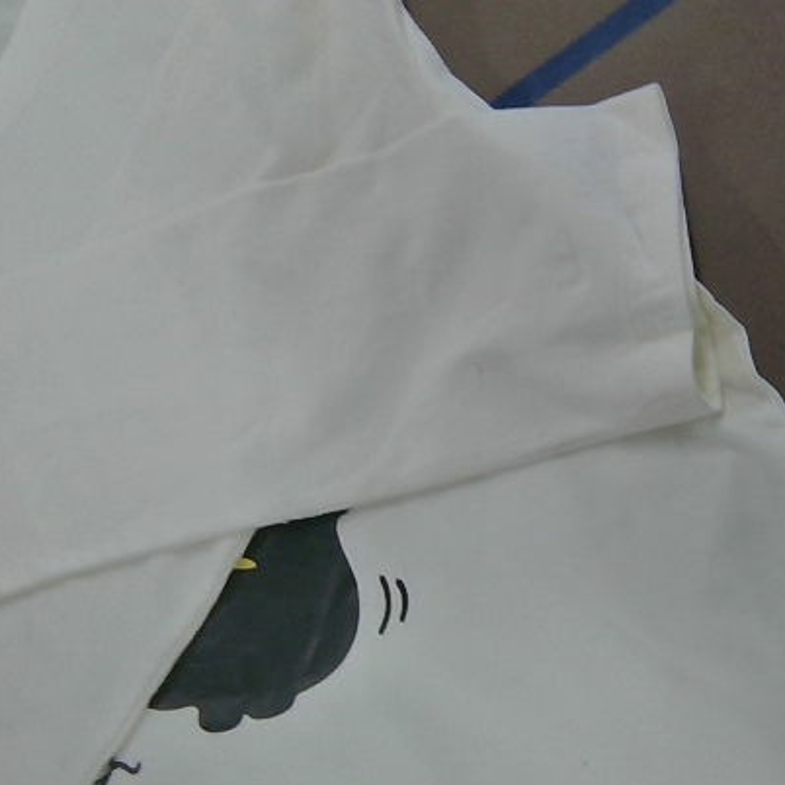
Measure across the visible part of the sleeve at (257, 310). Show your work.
Actual size ≈ 13.3 cm
Opposite edges: (228, 195), (310, 513)
Size in pixels = sqrt((310 - 228)^2 + (513 - 195)^2) = 328 px
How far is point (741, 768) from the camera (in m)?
0.288
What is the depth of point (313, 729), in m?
0.349
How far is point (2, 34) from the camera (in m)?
0.413
